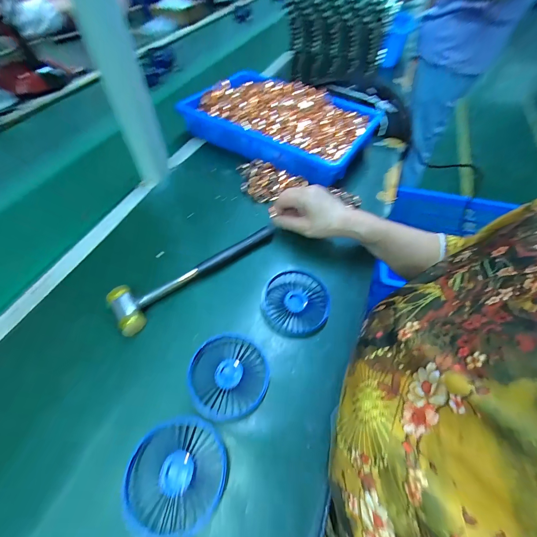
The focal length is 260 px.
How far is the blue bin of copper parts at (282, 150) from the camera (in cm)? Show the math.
Edge pixels: (178, 101), (356, 157)
Physical span ≈ 39.9 cm
Span in pixels = √((356 − 178)² + (157 − 101)²) = 187 px
Depth = focal length × physical span / span in pixels = 260 × 39.9 / 187 = 55.5 cm
